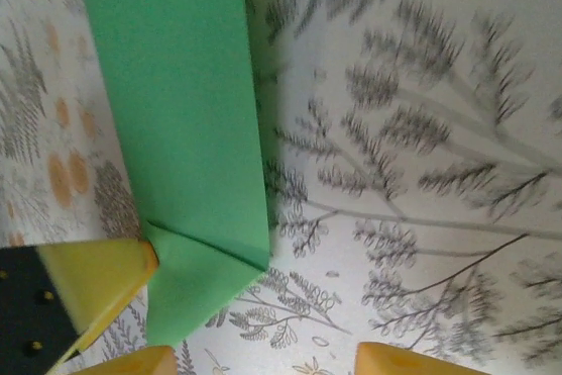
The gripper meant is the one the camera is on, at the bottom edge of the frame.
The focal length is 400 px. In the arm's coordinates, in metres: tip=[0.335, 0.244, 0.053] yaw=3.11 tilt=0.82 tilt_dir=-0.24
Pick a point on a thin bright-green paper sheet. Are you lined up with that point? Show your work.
Thin bright-green paper sheet: pixel (170, 28)
Spot straight below the gripper: (361, 302)
Offset right in the image ≈ -0.076 m
Offset up in the image ≈ 0.086 m
Image right, in the arm's axes = (cos(yaw), sin(yaw)) = (cos(3.11), sin(3.11)) = (-1.000, 0.032)
Image up, in the arm's axes = (-sin(yaw), cos(yaw)) = (-0.032, -1.000)
Move = offset right × image right + offset up × image up = -0.076 × (-1.000, 0.032) + 0.086 × (-0.032, -1.000) = (0.073, -0.088) m
Target = tip + move = (0.335, 0.244) + (0.073, -0.088) = (0.408, 0.156) m
Length of the move = √(0.073² + (-0.088)²) = 0.114 m
Lined up (within 0.02 m)? 0.114 ≥ 0.02, so no
